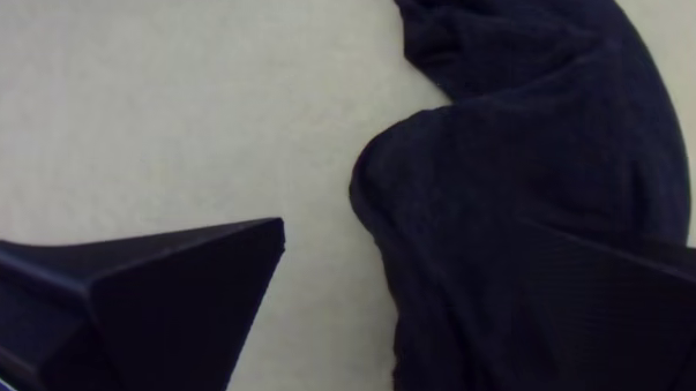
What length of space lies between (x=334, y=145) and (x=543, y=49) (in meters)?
0.103

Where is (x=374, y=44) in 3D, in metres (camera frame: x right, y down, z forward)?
(0.012, -0.075, 0.186)

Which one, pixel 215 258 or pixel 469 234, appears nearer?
pixel 215 258

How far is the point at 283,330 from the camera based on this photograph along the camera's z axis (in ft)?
0.584

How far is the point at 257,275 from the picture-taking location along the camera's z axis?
3.95 inches

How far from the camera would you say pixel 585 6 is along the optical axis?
139mm

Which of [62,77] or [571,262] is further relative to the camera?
[62,77]

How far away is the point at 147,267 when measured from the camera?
0.060m

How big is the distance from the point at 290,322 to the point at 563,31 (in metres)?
0.177

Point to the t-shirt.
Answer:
(562,141)

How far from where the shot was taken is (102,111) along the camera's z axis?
19.2 centimetres

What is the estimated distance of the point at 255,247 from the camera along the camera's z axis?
0.098 metres

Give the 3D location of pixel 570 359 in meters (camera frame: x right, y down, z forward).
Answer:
(0.050, 0.042, 0.078)

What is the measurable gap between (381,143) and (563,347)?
112 millimetres

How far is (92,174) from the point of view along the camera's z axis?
0.190 m

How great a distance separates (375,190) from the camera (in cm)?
15.6

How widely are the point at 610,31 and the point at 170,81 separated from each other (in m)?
0.219

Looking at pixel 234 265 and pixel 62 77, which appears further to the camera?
pixel 62 77
